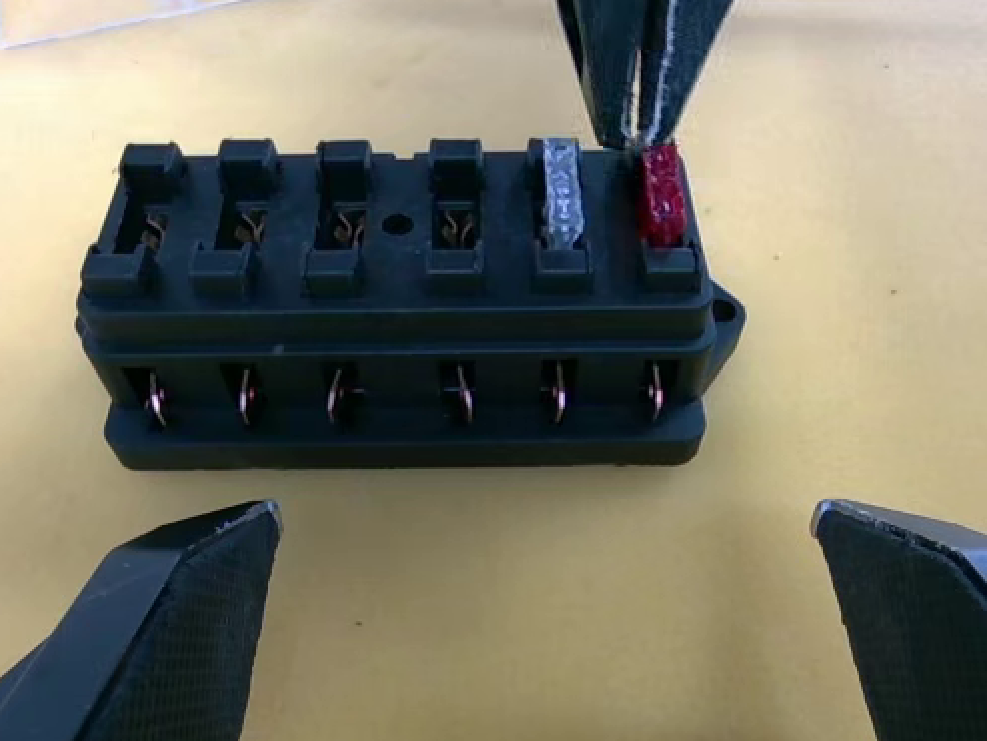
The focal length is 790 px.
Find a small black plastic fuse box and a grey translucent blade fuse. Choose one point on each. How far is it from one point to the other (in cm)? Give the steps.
Small black plastic fuse box: at (405, 307), depth ≈ 11.4 cm
Grey translucent blade fuse: at (555, 193), depth ≈ 11.9 cm
Difference across the image ≈ 2.9 cm
Depth difference = 11.9 - 11.4 = 0.5 cm
Total distance = √(difference across the image² + depth difference²) = √(2.9² + 0.5²) = 2.9 cm
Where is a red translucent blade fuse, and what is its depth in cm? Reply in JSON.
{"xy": [659, 193], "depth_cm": 11.7}
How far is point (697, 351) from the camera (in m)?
0.117
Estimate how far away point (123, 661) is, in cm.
6.1
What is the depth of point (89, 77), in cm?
18.8
